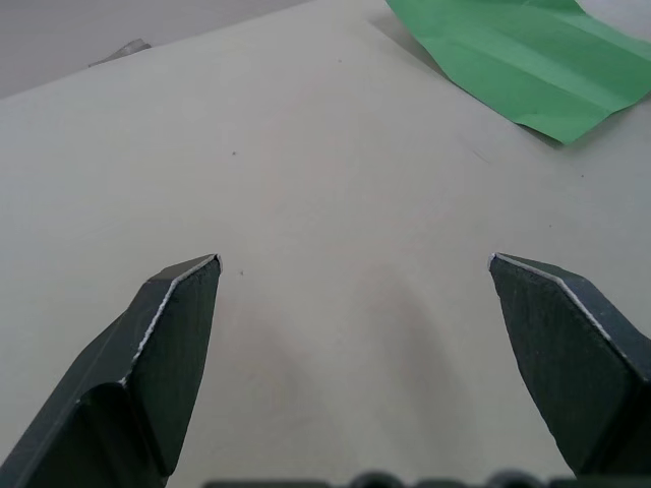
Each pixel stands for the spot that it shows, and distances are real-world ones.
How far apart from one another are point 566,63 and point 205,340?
0.908 ft

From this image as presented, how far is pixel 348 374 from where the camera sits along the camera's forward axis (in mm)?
143

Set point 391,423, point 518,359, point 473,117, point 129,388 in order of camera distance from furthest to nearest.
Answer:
point 473,117 > point 391,423 > point 518,359 > point 129,388

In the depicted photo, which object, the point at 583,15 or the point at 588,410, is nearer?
the point at 588,410

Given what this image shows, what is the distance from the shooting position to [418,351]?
0.483ft

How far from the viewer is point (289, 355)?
144 millimetres

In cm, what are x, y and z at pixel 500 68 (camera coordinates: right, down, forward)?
(11.0, -10.9, 24.8)

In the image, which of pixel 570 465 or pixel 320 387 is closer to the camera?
pixel 570 465

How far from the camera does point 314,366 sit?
0.143 metres

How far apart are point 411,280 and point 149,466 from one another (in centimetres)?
12.2

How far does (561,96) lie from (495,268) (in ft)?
0.625

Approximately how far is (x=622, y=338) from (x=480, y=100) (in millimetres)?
207

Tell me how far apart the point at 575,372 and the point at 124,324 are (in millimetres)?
76

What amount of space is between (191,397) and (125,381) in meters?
0.023

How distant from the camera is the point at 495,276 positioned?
102 mm

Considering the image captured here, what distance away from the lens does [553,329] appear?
0.242 feet

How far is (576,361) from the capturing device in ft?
0.222

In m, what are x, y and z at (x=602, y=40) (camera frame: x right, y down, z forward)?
(0.173, -0.127, 0.247)

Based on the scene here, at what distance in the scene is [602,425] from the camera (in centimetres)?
6.2

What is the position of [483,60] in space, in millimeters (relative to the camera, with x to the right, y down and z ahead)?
(100, -116, 252)

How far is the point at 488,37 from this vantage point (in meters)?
0.264

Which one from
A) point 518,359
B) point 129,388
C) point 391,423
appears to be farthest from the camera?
point 391,423
